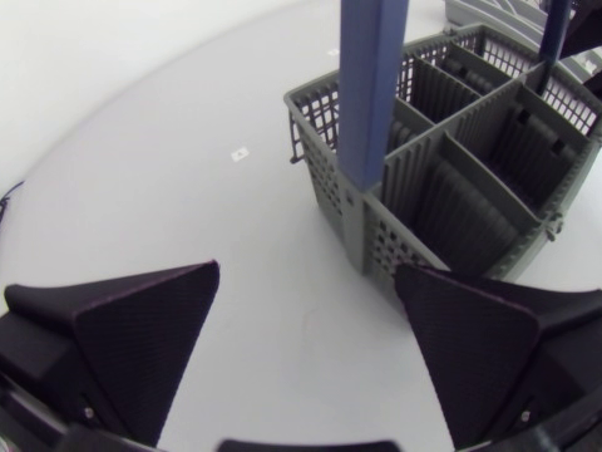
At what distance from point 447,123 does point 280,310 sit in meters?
0.174

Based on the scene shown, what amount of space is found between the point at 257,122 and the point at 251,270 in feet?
0.599

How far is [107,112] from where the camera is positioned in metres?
0.437

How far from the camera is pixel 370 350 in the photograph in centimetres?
18.8

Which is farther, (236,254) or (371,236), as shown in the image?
(236,254)

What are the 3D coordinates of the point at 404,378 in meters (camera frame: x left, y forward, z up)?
(-0.072, 0.173, -0.110)

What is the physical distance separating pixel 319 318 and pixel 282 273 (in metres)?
0.048

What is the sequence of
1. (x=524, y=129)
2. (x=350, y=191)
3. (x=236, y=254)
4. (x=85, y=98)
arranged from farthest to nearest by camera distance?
(x=85, y=98), (x=236, y=254), (x=524, y=129), (x=350, y=191)

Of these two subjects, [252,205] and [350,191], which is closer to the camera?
[350,191]

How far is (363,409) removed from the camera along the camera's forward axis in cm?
16.8

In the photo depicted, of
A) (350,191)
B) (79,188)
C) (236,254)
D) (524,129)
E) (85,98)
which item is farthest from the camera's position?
(85,98)

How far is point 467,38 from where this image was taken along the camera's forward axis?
174 millimetres

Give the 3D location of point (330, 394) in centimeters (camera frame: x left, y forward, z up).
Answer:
(-2.0, 17.8, -12.1)

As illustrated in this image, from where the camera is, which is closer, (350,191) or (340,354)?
(350,191)

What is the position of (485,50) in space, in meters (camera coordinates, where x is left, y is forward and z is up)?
(-0.173, 0.186, 0.160)

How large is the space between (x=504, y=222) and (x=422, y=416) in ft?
0.469

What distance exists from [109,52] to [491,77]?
620mm

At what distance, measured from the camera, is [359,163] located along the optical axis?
0.107m

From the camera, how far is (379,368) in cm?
18.0

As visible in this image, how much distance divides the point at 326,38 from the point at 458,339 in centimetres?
48.4

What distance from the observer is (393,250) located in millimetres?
135

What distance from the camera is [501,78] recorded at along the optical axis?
15.5cm

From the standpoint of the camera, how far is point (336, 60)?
361mm
